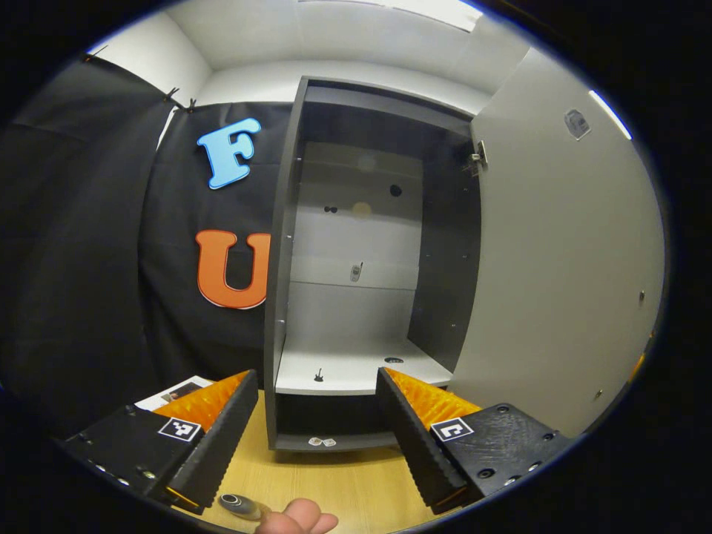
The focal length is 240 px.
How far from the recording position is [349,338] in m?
0.594

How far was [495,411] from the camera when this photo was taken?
0.073 metres

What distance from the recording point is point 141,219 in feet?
1.926

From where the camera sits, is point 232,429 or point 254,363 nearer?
point 232,429

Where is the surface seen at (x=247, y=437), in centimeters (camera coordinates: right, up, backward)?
(-26.9, -52.5, -42.7)

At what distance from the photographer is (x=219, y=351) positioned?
0.681m

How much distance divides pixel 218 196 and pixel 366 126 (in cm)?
56.9

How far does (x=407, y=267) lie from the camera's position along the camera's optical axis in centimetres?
62.5

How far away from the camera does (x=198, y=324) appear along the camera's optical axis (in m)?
0.663

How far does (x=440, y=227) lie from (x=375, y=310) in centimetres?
28.9

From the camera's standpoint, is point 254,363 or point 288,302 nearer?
point 288,302

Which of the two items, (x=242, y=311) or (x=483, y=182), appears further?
(x=242, y=311)

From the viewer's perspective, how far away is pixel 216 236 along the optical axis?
0.679 metres

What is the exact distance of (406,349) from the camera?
21.69 inches

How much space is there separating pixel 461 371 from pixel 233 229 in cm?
77.6

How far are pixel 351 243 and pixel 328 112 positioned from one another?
35.5 centimetres

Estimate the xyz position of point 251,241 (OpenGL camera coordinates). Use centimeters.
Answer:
(-33.4, 9.5, -70.3)

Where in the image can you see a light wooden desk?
(348, 486)
